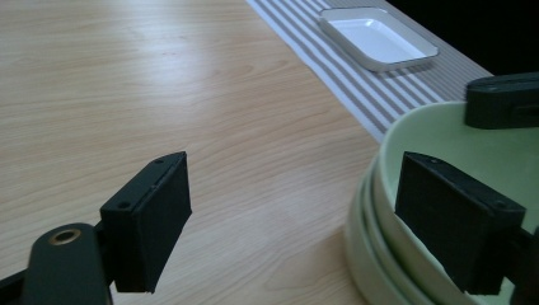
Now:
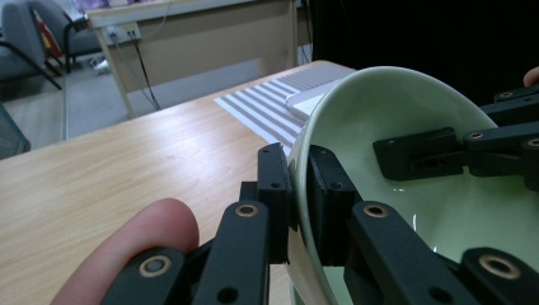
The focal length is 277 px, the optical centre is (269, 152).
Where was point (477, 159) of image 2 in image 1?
moved
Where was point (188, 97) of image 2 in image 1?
out of view
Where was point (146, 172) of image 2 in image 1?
[156, 46]
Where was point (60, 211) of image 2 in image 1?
[48, 63]
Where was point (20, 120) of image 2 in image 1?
out of view
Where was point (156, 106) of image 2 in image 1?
out of view
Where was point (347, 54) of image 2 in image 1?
out of view
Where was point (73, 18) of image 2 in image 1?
out of view
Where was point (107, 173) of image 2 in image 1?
[106, 35]
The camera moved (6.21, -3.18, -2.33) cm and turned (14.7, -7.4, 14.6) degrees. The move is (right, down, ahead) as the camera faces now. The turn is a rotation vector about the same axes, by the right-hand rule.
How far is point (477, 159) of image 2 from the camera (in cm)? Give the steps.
Match in image 1: it moved, so can't triangulate
Depth by eye ≈ 10.7 cm
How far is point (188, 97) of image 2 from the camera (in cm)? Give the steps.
Match in image 1: out of view, so can't triangulate
Depth by eye ≈ 225.1 cm
